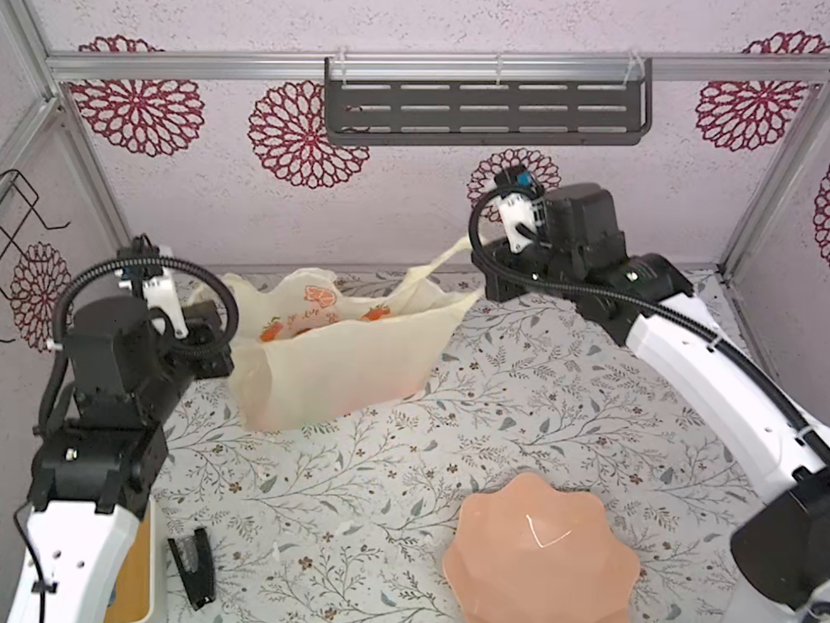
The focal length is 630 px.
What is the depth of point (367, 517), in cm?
92.2
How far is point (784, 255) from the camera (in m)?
1.142
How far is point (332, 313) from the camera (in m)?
0.960
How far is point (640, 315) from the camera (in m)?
0.552
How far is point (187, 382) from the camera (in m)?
0.595
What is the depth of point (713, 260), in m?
1.288
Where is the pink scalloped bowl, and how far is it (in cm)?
(526, 549), 89.1 cm
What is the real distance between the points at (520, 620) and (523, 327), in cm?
51.1
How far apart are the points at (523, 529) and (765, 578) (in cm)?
40.5
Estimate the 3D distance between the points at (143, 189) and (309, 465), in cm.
58.0
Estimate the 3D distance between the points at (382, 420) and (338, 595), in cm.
27.8
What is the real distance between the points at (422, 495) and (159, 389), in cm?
49.7
